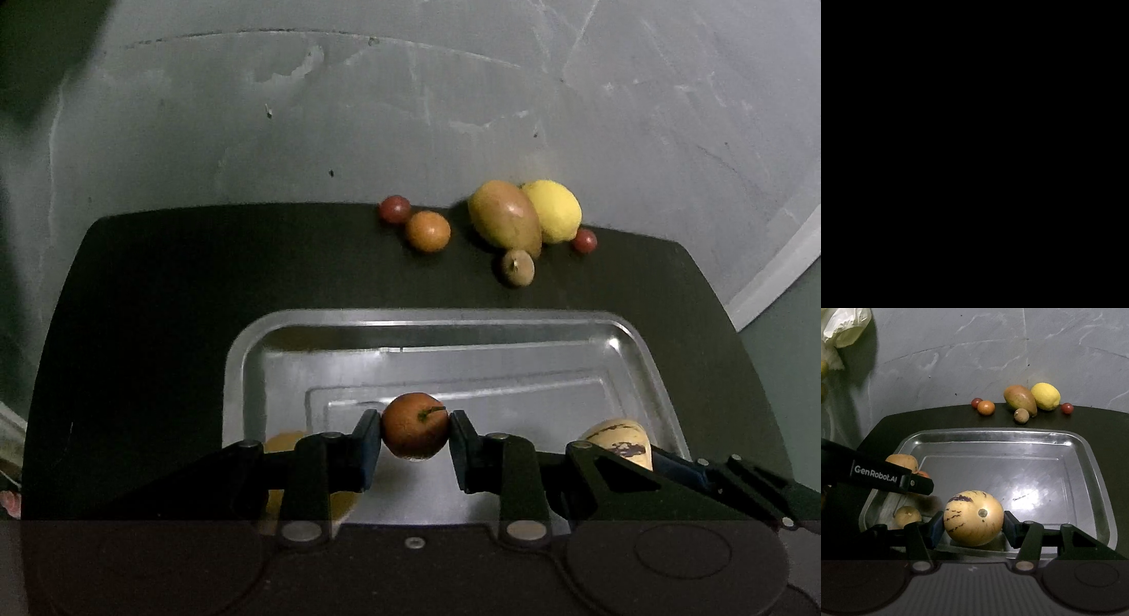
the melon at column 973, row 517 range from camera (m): 0.119
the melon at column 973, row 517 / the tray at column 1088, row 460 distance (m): 0.184
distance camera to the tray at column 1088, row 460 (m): 0.204
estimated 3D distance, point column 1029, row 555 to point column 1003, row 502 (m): 0.130
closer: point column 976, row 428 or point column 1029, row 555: point column 1029, row 555
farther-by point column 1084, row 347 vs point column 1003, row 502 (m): 0.055
